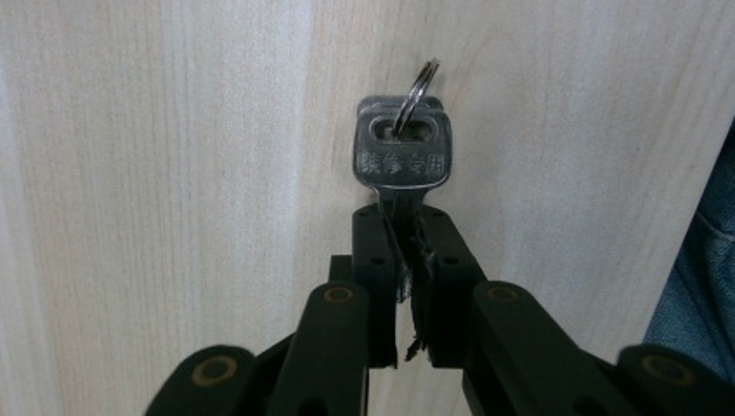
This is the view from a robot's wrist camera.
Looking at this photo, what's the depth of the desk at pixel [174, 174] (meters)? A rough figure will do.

0.11 m

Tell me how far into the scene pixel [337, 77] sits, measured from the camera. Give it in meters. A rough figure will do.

0.10 m

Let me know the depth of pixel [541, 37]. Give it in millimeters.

93 mm

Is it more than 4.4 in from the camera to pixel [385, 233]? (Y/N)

N

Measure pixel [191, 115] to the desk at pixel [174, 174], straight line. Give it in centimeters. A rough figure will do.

2 cm

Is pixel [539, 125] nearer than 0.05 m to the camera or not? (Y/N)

N

